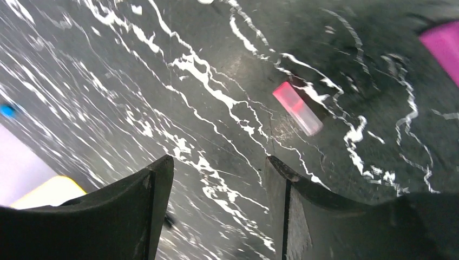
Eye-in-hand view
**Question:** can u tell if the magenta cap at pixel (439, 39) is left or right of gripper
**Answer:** Right

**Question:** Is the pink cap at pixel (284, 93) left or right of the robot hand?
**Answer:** Right

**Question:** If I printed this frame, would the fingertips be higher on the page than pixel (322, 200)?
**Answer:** Yes

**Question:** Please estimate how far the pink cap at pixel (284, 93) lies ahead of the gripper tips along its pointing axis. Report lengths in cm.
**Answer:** Approx. 3.6 centimeters

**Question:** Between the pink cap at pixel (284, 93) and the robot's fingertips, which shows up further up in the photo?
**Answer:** The pink cap at pixel (284, 93)

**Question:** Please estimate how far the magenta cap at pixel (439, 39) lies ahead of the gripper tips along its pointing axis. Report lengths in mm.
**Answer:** Approx. 13 millimeters

